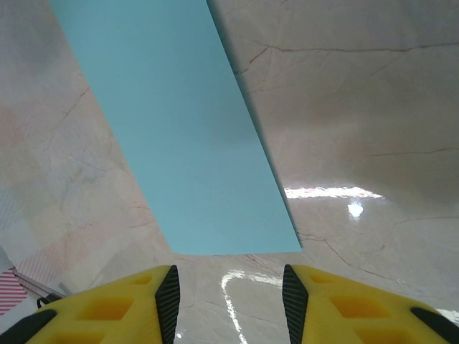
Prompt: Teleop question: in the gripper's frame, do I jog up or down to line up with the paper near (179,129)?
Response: up

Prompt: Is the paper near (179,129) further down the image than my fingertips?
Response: no

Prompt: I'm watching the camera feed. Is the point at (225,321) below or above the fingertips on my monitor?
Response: below

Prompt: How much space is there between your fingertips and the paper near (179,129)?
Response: 8.6 centimeters

